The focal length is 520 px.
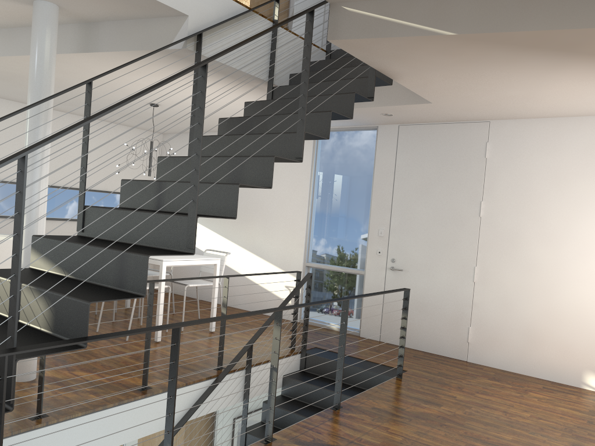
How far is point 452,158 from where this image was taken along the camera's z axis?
4.82 m

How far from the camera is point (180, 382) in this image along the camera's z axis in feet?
11.5

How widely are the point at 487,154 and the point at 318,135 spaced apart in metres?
2.25

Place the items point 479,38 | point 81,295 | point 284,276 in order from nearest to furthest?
point 81,295 → point 479,38 → point 284,276

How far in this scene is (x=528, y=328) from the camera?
441 centimetres

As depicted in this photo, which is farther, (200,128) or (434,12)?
(434,12)

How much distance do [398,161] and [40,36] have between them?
3286mm

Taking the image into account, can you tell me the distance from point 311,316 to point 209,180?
3.27m

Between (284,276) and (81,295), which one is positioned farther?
(284,276)

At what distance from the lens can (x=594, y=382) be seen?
4.12 m

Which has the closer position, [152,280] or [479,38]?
[479,38]

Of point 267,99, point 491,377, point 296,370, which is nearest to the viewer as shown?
point 267,99

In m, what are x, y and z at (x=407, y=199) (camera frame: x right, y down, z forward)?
(1.09, -0.37, 5.08)

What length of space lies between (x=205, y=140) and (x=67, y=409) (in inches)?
70.0

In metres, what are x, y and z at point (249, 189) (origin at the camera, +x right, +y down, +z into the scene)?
(-0.59, -0.57, 6.31)

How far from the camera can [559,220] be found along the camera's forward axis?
428 centimetres

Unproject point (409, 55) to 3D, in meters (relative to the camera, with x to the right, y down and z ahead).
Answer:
(0.66, -1.07, 3.04)

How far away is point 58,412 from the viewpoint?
288 cm

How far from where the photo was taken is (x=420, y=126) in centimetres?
501

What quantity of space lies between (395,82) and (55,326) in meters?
3.39

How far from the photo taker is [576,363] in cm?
419

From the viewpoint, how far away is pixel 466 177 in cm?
474

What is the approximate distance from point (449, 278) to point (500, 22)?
2.71 m
